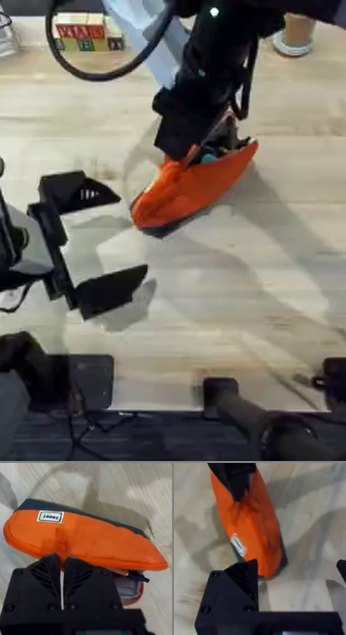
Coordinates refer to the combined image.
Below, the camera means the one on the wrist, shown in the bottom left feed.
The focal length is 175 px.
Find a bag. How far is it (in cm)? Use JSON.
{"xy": [82, 541], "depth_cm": 22.4}
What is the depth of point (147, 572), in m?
0.312
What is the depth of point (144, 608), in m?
0.344
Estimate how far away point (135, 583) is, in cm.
26.9
